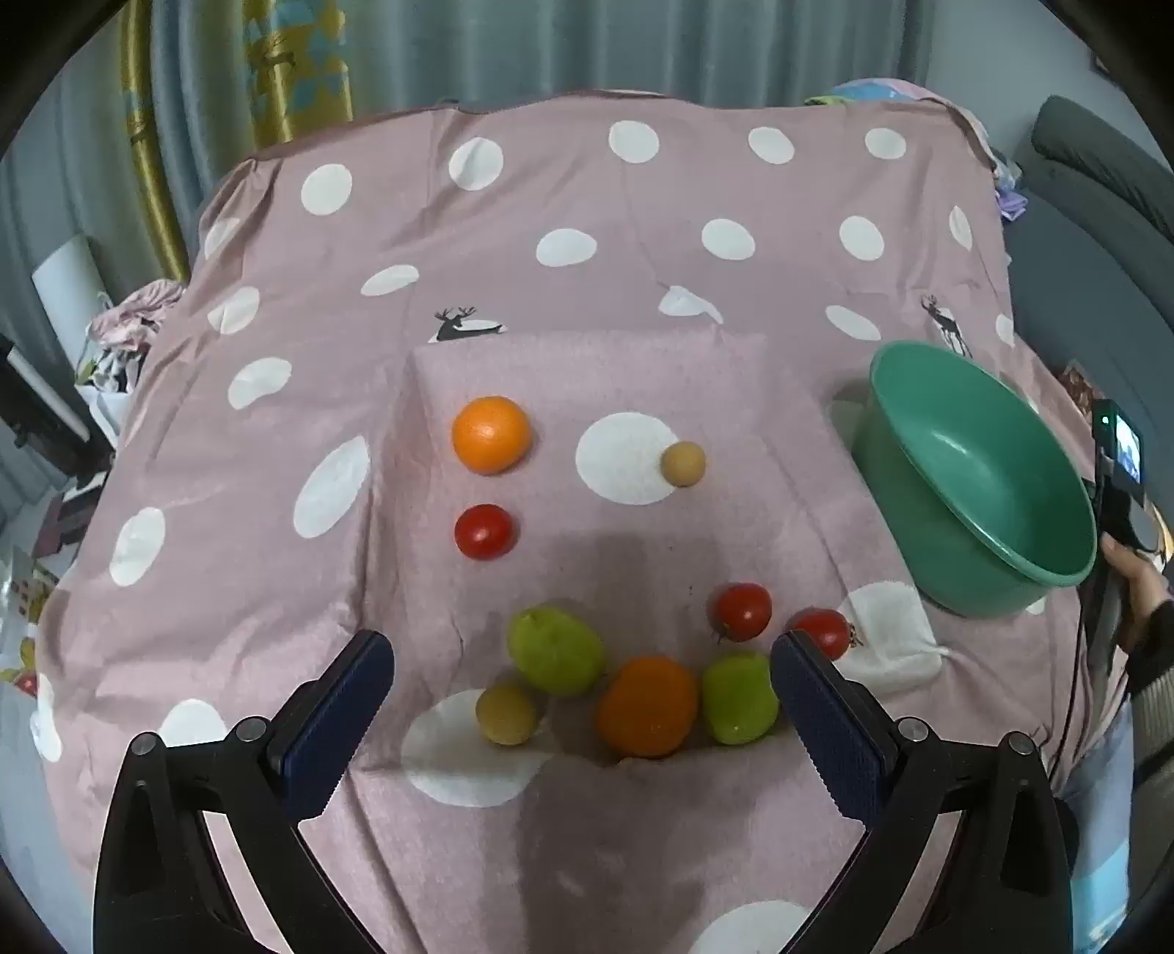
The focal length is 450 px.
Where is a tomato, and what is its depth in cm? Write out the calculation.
Pixel: (483, 531)
Edges: (454, 531), (514, 531)
Span in pixels = 514 - 454 = 60 px
True span ≈ 3.1 cm
Distance = focal length * true span / span in pixels = 450 * 3.1 / 60 = 23.2 cm
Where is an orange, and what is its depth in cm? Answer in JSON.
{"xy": [646, 713], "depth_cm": 15.6}
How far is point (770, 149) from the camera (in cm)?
44.3
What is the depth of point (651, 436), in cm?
29.1
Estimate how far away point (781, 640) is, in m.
0.10
